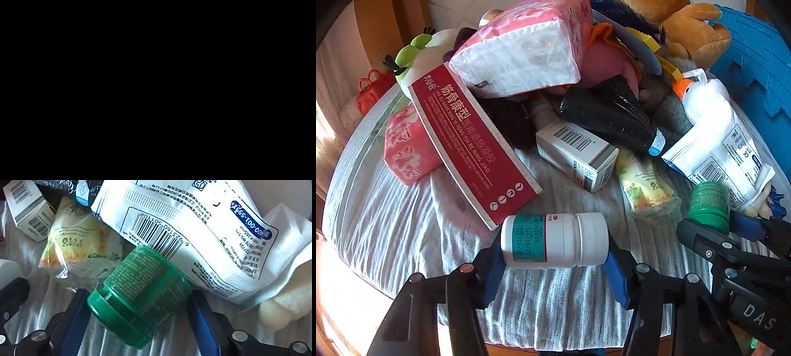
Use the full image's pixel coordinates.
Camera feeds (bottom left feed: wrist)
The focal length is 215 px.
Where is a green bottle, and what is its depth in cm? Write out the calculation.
Location: (140, 295)
Edges: (108, 331), (168, 261)
Span in the image = √((168 - 108)² + (331 - 261)²) = 92 px
True span ≈ 4.3 cm
Depth = focal length × true span / span in the image = 215 × 4.3 / 92 = 10.0 cm
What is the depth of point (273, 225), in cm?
7.7
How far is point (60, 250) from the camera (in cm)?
12.2
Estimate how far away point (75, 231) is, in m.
0.126
